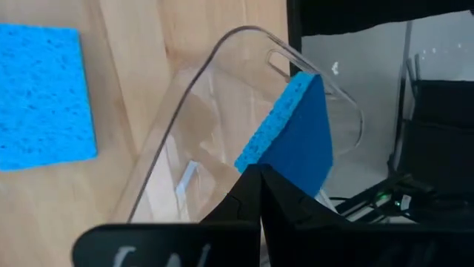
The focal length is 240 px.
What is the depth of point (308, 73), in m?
0.12
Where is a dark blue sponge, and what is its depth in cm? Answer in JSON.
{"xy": [297, 133], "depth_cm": 12.4}
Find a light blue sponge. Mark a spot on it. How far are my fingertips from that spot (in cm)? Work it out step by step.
Where the fingertips would meet: at (261, 177), depth ≈ 11.0 cm
Light blue sponge: at (41, 96), depth ≈ 17.7 cm
Ahead = object depth − fingertip depth = 17.7 − 11.0 = 6.7 cm
Right of the fingertips ≈ -15.8 cm
Down from the fingertips ≈ -4.8 cm
Distance = √(ahead² + right² + down²) = √(6.7² + (-15.8)² + (-4.8)²) = 17.8 cm
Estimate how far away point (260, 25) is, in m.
0.27
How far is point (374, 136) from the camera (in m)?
1.88
